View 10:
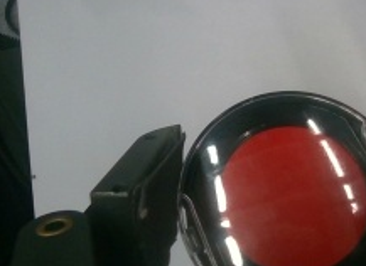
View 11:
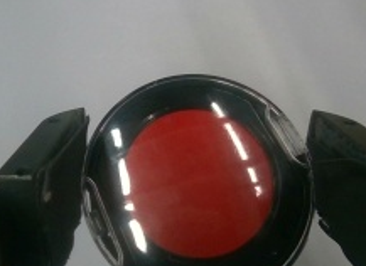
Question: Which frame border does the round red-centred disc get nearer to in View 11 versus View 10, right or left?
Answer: Left.

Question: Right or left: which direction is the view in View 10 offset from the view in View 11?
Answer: Left.

